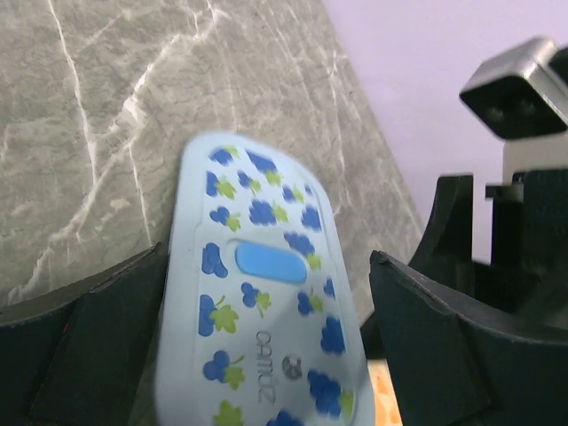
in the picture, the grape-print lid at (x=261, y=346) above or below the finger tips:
below
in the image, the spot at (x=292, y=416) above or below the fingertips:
below
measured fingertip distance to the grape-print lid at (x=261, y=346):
37 mm
